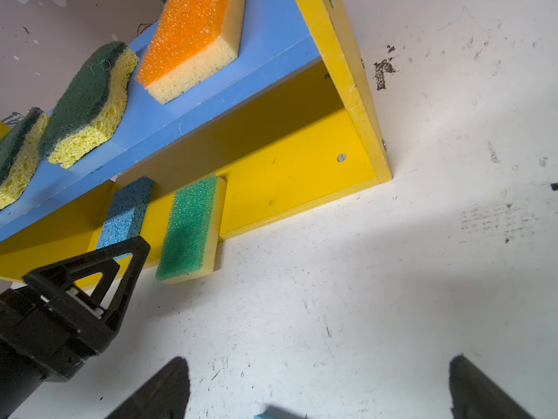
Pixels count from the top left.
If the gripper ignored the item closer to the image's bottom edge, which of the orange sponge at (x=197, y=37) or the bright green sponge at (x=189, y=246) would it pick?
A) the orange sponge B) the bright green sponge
A
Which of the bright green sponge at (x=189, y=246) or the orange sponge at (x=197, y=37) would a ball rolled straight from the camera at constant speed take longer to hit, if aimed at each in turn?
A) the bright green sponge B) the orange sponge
A
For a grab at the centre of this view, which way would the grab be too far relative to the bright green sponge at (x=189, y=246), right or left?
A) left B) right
B
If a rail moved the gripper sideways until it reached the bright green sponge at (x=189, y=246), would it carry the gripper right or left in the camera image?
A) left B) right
A
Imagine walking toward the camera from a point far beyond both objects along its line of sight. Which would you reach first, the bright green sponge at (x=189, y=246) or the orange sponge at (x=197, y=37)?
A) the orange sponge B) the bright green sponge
B
